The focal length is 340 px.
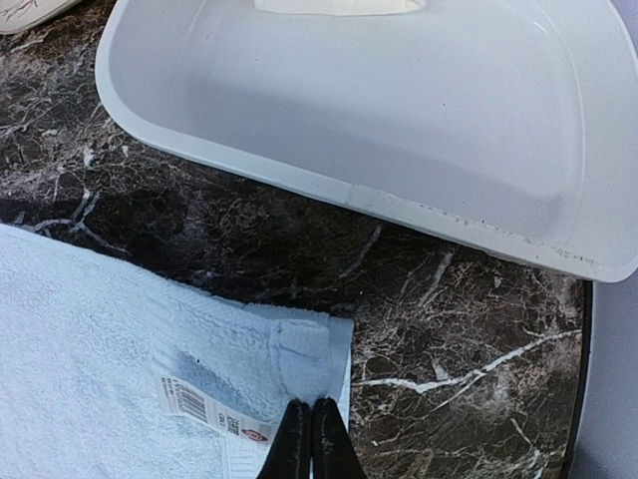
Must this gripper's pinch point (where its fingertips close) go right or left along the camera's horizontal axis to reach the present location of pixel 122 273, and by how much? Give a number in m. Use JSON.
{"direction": "left", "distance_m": 0.112}

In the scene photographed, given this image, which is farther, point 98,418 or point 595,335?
point 595,335

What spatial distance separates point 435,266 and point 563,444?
0.753 feet

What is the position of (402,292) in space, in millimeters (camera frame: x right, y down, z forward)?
(59, 34, 212)

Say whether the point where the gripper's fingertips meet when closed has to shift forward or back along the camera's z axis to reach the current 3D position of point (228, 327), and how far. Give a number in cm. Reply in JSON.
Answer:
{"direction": "forward", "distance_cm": 7.3}

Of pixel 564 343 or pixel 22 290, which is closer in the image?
pixel 22 290

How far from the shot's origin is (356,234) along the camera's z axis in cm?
21.2

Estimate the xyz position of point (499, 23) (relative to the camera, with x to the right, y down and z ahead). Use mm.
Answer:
(170, -194, 231)

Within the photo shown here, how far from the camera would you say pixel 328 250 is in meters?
0.21

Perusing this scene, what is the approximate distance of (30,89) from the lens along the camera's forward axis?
19.8 centimetres

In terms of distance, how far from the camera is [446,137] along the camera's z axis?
21.9cm

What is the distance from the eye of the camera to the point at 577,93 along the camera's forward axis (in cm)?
22.6

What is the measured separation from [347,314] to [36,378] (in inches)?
9.20

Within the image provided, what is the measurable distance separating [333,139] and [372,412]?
0.593ft

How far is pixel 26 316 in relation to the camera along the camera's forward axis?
0.18 m

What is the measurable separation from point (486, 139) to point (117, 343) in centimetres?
29.1

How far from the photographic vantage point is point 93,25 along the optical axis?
20.6 centimetres

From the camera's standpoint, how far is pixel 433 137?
218 millimetres

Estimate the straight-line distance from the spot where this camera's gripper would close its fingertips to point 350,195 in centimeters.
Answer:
8.0

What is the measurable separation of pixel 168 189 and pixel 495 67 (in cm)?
26.7

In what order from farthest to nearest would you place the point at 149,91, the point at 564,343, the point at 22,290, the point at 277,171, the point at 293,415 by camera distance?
the point at 564,343 → the point at 22,290 → the point at 149,91 → the point at 277,171 → the point at 293,415

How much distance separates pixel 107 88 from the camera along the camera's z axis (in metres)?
0.13

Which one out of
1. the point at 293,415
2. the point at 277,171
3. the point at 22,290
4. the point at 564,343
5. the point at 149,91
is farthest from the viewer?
the point at 564,343

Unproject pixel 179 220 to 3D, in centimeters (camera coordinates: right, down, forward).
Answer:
(-8.1, -1.3, 20.3)

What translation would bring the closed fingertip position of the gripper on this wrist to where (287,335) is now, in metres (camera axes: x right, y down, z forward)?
(-0.011, -0.006, 0.067)

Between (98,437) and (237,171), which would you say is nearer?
(237,171)

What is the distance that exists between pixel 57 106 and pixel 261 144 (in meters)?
0.17
